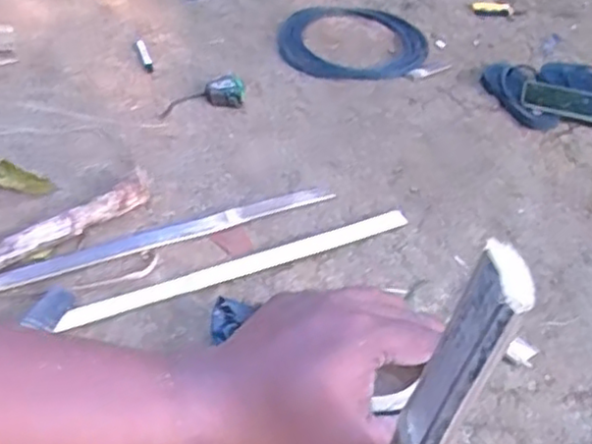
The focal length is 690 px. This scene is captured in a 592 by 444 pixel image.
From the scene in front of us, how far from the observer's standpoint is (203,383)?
1.077 feet

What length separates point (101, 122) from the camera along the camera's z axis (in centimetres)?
137.3

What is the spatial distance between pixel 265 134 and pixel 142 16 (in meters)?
0.572

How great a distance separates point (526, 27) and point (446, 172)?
731 mm

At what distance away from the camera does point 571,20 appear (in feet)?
6.107

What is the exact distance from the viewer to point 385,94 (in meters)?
1.465

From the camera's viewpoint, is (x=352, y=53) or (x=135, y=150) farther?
(x=352, y=53)

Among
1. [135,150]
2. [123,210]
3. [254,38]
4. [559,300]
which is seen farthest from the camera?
[254,38]

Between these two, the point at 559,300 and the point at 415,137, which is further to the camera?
the point at 415,137

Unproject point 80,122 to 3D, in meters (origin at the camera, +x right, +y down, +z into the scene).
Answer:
(-0.426, -0.196, 1.370)

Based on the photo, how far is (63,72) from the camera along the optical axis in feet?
4.965

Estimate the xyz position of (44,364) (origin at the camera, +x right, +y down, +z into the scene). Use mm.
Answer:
(-108, 61, 296)

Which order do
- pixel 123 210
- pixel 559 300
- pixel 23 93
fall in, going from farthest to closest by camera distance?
pixel 23 93
pixel 123 210
pixel 559 300

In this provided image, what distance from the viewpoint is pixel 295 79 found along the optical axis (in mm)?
1490

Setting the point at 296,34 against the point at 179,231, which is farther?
the point at 296,34

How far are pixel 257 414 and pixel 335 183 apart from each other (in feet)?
3.128

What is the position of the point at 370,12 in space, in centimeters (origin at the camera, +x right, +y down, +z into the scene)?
(18.9, -53.1, 174.7)

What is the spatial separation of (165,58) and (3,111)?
36.6 centimetres

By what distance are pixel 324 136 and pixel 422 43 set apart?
1.450ft

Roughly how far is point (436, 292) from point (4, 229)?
27.92 inches

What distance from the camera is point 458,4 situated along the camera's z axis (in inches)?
72.13

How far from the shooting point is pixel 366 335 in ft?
1.099

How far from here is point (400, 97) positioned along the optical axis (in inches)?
57.44
